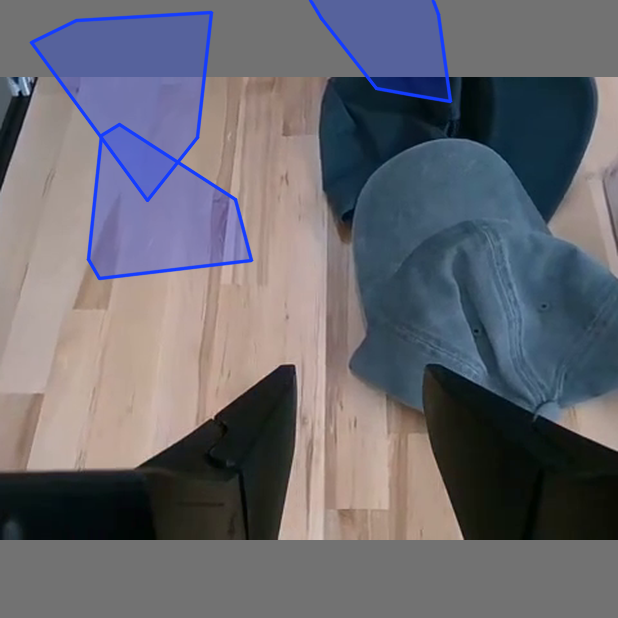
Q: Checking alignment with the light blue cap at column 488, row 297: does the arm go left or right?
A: right
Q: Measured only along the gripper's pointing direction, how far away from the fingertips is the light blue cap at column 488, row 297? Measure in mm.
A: 161
